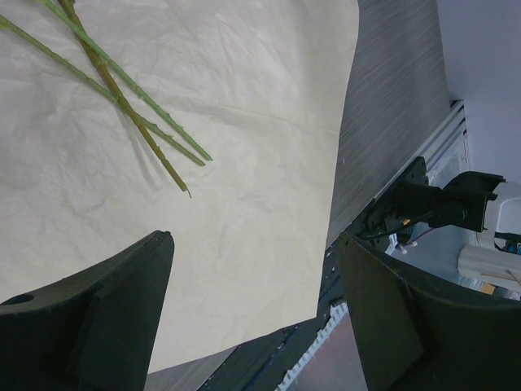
How far ahead of your fingertips is the paper at (250, 73), counting only the way the gripper faces? Reply in plain English.
The fingertips would come level with the paper at (250, 73) after a forward move of 23.7 centimeters.
lateral offset of the paper at (250, 73) from the gripper fingers? Reply in plain English.
The TCP must translate sideways to align with the paper at (250, 73), by 0.6 centimeters left.
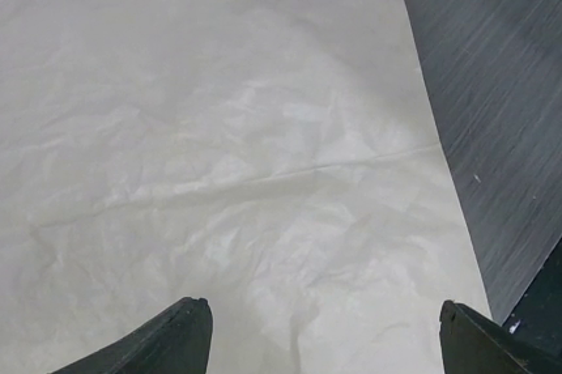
How far ahead of your fingertips is the paper at (165, 118), counting only the way the gripper faces? Reply in plain English.
The fingertips would come level with the paper at (165, 118) after a forward move of 26.7 centimeters.
lateral offset of the paper at (165, 118) from the gripper fingers? Reply in plain English.
The TCP must translate sideways to align with the paper at (165, 118), by 13.4 centimeters left.
